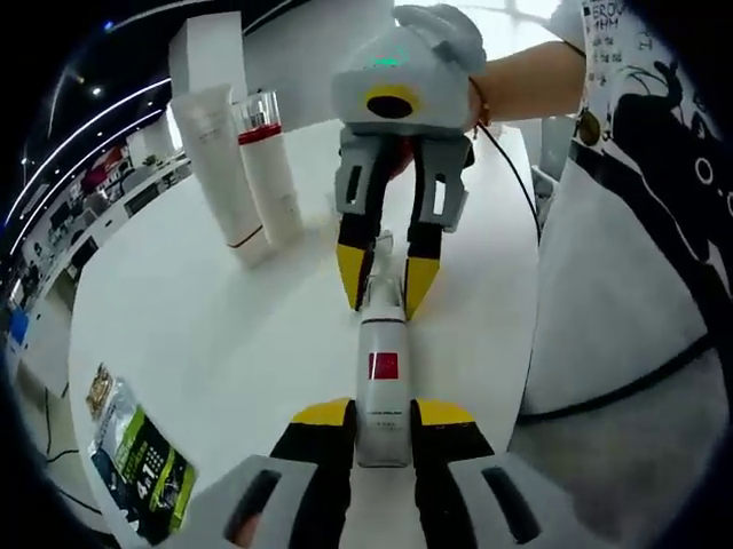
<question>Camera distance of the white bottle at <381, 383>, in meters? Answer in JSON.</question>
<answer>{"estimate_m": 0.114}</answer>
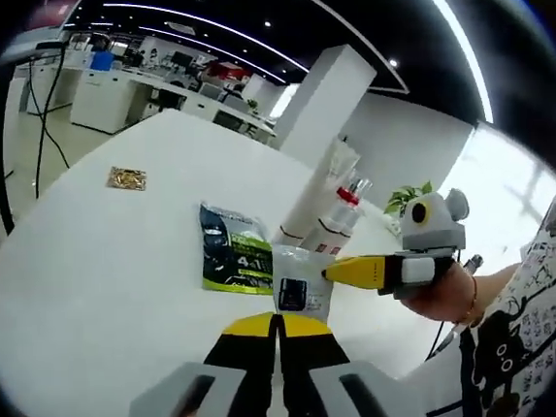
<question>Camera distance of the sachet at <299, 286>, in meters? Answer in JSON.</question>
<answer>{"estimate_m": 0.136}</answer>
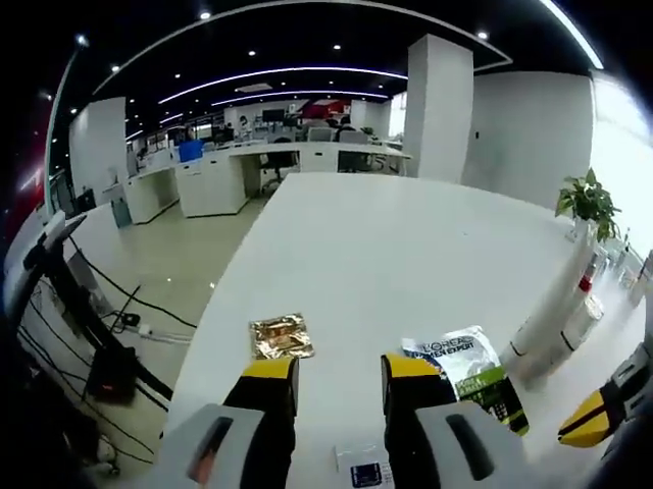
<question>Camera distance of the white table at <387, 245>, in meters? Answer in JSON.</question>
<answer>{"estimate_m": 0.387}</answer>
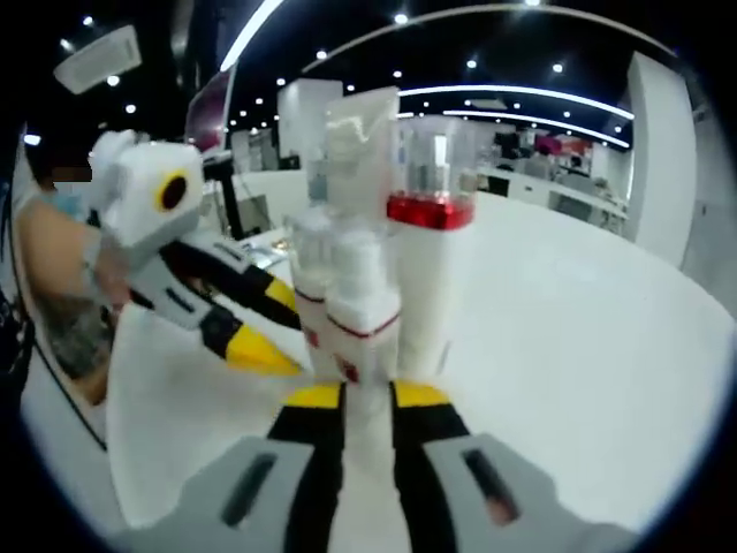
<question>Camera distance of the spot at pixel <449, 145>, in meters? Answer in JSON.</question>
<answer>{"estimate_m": 0.083}</answer>
